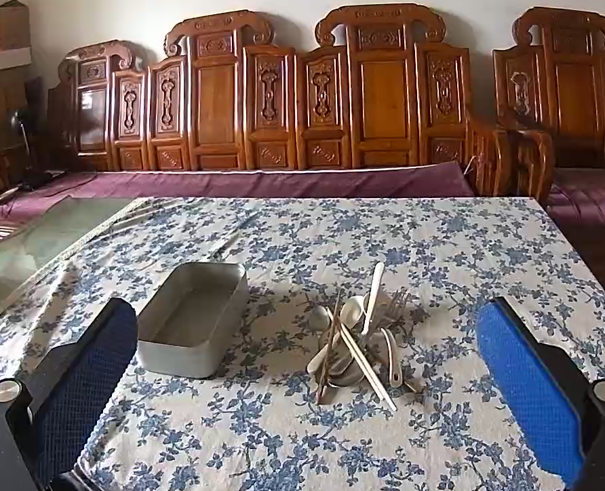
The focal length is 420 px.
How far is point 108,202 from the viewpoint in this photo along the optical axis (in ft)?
3.761

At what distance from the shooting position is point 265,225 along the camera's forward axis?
0.927m

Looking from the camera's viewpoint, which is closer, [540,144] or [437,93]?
[540,144]

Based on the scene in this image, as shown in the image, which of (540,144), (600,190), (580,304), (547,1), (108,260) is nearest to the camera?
(580,304)

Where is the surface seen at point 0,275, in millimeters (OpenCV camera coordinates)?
(-680, 92, 765)

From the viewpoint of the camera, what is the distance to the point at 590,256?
0.961 m

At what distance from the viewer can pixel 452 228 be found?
0.833 meters

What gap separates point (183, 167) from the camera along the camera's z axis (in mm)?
1805

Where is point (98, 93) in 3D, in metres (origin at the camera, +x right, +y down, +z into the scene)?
(-1.040, -0.735, 1.832)

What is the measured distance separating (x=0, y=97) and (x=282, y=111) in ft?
5.005

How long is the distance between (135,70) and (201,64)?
0.371 meters

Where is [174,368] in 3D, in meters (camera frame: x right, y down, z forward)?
(-0.163, 0.162, 0.508)

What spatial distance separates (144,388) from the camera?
1.627ft

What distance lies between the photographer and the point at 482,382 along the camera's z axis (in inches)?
18.01

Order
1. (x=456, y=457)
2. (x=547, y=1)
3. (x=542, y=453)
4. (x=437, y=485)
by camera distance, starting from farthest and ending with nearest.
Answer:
(x=547, y=1), (x=456, y=457), (x=437, y=485), (x=542, y=453)

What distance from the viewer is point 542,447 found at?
76 millimetres

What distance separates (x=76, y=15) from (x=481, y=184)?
6.899 ft

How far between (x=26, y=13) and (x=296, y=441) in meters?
2.571

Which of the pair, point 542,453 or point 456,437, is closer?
point 542,453

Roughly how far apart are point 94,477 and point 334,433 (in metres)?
0.272

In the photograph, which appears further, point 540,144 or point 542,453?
point 540,144

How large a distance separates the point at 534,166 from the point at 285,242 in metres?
0.776

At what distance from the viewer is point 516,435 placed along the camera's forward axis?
0.377 m
